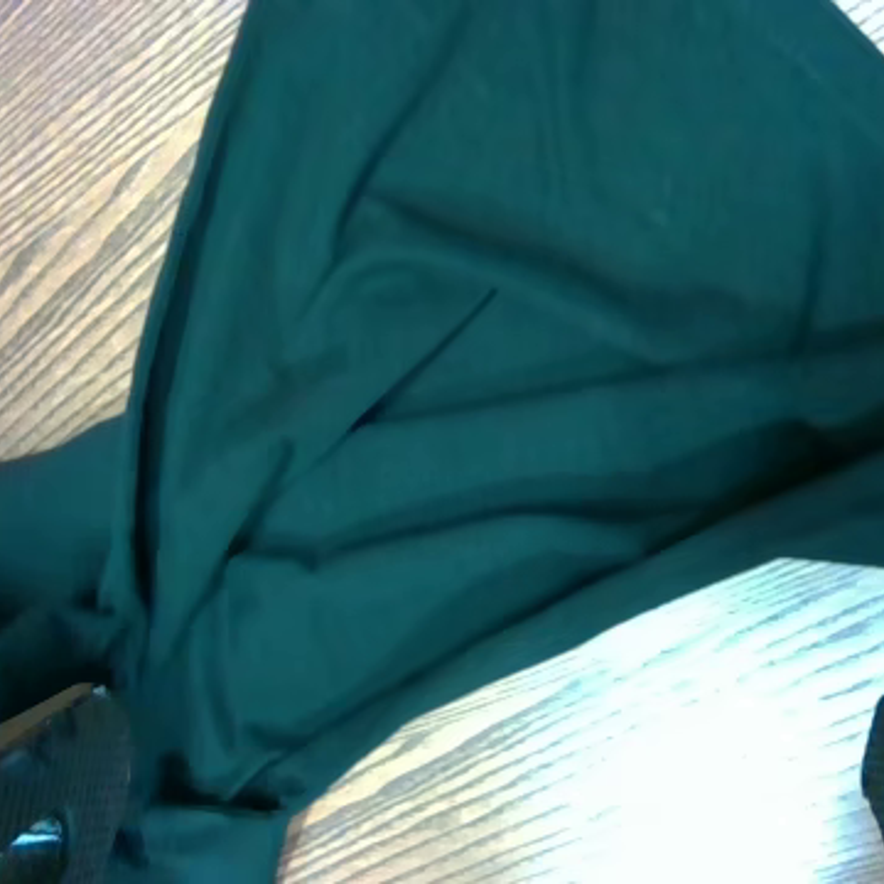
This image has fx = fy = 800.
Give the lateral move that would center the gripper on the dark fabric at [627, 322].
That's 4.7cm to the right.

